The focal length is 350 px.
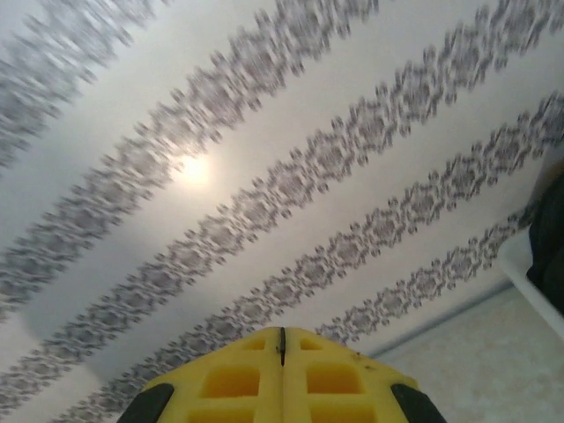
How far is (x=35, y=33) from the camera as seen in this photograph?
0.34 m

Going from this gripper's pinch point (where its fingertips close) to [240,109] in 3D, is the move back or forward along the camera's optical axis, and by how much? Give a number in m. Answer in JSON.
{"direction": "forward", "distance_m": 0.294}

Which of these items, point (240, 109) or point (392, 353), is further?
point (392, 353)

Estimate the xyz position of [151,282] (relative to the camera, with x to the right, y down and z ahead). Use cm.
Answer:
(-19.1, 9.8, 50.3)

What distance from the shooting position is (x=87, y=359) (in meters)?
0.58

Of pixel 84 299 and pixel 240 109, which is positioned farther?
pixel 84 299

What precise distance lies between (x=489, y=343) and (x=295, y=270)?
0.948ft

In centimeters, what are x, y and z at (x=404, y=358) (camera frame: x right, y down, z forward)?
(19.3, 22.7, 54.7)

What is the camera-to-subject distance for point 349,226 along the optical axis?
470mm

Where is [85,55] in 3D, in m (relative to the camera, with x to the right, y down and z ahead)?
(-0.201, -0.164, 0.351)

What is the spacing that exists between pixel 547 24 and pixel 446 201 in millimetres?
214

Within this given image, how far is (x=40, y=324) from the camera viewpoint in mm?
532

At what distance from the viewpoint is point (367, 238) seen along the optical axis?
0.48 metres

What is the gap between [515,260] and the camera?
16.93 inches

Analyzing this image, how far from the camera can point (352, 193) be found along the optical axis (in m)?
0.45

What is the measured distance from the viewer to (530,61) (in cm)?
37.3

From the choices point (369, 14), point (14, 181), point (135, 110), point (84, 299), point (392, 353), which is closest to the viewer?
point (369, 14)

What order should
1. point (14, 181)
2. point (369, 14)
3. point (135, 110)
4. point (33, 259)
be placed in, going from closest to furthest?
point (369, 14) → point (135, 110) → point (14, 181) → point (33, 259)

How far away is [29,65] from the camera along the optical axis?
1.161ft

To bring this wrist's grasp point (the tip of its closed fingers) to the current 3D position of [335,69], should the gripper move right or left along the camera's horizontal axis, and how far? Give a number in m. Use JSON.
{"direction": "right", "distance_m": 0.056}

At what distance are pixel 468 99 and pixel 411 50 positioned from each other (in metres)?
0.09

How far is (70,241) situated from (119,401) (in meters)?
0.36

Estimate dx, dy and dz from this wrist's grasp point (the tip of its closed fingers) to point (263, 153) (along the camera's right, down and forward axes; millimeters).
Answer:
(-23, -109, 320)

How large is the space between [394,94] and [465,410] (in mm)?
407

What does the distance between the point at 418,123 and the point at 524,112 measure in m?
0.13

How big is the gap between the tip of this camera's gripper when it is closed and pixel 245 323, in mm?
483

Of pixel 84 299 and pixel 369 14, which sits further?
pixel 84 299
